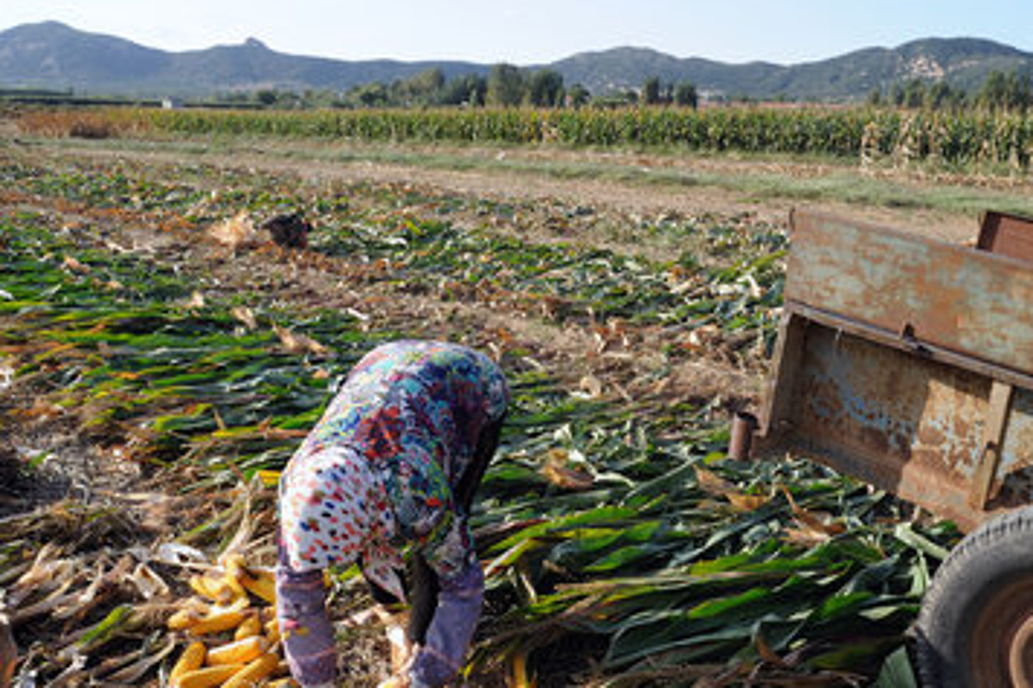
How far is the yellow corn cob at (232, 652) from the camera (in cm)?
273.6
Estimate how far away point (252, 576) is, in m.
3.123
